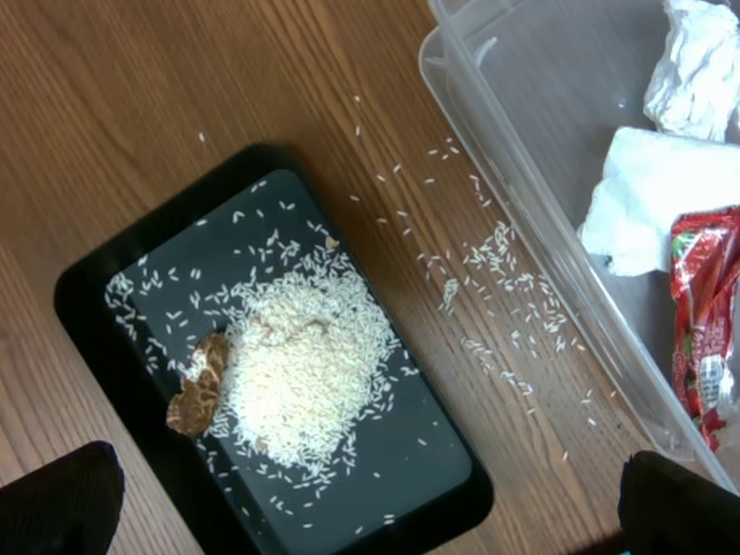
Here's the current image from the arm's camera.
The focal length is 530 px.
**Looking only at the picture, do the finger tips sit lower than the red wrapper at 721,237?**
yes

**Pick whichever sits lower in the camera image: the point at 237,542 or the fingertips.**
the point at 237,542

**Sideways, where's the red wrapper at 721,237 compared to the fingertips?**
19.8cm right

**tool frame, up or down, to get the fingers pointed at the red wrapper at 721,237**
down

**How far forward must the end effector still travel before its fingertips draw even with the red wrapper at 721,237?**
around 20.8cm

